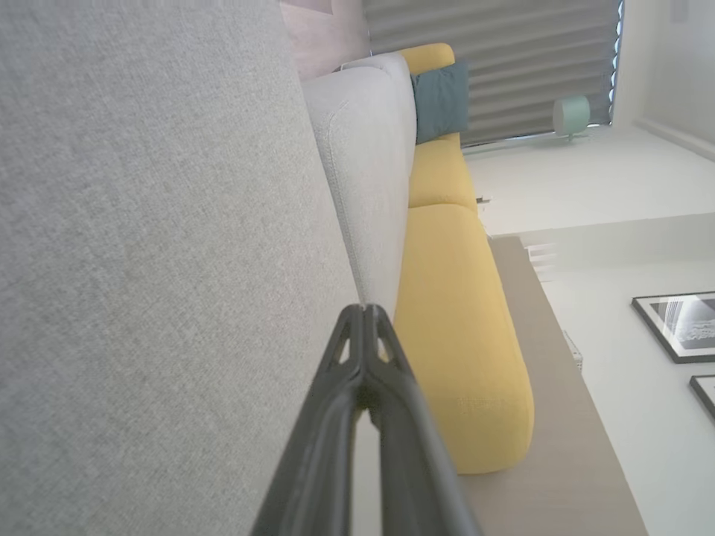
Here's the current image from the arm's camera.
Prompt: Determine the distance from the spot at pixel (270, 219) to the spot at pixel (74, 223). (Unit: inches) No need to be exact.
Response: approximately 6 inches

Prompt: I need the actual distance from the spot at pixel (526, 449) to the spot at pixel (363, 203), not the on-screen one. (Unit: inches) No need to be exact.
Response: approximately 28 inches

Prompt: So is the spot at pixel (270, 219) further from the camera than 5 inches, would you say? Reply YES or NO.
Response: YES

